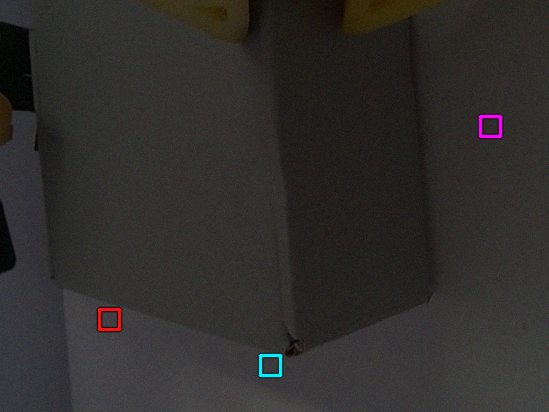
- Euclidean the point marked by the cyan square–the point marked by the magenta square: 12.0 centimeters
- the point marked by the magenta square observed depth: 9.1 centimeters
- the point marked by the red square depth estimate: 40.3 centimeters
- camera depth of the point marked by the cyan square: 17.7 centimeters
